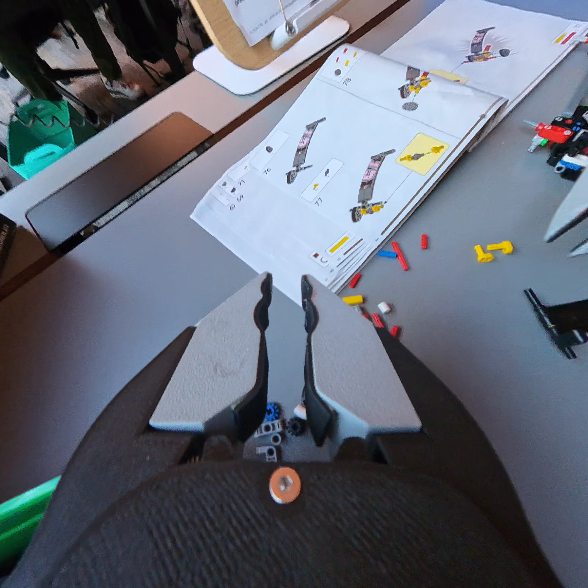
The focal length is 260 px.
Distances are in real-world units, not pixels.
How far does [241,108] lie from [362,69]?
0.170 meters

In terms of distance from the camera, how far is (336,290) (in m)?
0.237

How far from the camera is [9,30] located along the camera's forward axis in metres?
1.147

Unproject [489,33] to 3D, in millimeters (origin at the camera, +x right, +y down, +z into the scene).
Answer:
(263, -350, 373)

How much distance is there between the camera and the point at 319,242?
0.855 feet

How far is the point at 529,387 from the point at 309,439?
0.534ft

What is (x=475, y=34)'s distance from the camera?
14.81 inches

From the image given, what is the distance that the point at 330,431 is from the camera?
7.1 centimetres

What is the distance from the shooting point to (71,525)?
0.046 meters

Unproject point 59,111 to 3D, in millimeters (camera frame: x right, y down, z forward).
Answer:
(-1194, -921, 1336)

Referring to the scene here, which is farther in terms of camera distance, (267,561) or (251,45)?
(251,45)

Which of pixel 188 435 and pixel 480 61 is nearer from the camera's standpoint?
pixel 188 435

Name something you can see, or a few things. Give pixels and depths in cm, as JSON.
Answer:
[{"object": "open instruction booklet", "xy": [348, 150], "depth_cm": 28.7}, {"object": "partly built model", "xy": [565, 146], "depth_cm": 26.1}, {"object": "paper stand", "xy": [260, 57], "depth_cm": 30.9}, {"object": "grey table", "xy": [126, 310], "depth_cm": 26.0}]

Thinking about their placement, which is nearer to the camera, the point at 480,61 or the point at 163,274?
the point at 163,274

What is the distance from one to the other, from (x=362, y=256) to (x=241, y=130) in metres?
0.255

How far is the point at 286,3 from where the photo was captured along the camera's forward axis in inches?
11.96

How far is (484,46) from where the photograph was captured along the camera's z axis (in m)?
0.362

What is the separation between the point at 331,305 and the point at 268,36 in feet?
1.189
